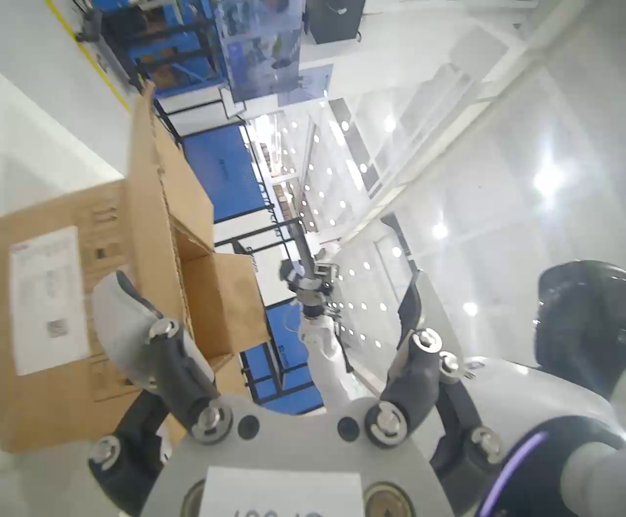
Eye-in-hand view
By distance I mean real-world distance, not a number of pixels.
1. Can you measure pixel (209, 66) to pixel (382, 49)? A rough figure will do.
Around 2.4 meters, point to point.
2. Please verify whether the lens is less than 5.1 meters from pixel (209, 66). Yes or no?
yes
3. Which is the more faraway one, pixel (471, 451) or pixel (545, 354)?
Farther: pixel (545, 354)
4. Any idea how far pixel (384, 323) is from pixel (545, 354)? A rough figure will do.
That's roughly 5.9 meters.
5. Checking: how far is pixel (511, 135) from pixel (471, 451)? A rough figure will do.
About 5.9 meters, straight-line.
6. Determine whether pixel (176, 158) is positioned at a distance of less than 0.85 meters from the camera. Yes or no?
yes
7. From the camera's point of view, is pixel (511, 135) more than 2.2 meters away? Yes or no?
yes
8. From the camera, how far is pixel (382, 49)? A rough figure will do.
Approximately 3.1 meters.
